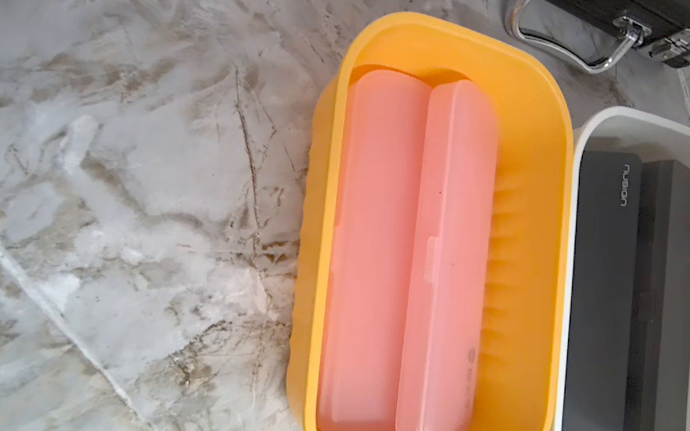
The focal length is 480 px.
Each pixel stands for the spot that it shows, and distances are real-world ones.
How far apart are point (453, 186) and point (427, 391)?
0.117 meters

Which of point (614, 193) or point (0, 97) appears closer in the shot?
point (0, 97)

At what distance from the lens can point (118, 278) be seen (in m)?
0.249

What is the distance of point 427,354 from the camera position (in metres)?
0.286

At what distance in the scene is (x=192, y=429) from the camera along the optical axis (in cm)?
26.1

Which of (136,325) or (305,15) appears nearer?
(136,325)

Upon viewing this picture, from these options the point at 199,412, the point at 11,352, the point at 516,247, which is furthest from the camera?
the point at 516,247

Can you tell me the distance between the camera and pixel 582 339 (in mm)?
341

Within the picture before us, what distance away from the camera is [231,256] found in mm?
277

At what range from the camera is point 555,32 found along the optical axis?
40.2cm

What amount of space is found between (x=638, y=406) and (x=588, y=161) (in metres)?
0.163

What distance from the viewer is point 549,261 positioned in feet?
1.022

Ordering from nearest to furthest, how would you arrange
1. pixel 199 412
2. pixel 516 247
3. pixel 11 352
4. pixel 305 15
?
pixel 11 352 < pixel 199 412 < pixel 305 15 < pixel 516 247

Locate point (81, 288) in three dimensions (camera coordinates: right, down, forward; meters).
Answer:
(-0.139, 0.036, 0.240)

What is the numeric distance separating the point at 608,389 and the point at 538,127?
0.573 ft

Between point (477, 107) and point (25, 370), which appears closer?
point (25, 370)

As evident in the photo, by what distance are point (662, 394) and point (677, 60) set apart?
268 millimetres

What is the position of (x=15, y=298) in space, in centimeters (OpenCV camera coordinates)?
(-16.5, 3.9, 22.7)

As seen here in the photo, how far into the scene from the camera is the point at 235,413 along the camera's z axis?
0.896ft

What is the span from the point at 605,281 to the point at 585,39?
0.638 feet

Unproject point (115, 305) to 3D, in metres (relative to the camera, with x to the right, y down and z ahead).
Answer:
(-0.124, 0.046, 0.247)

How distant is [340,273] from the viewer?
28.2 cm
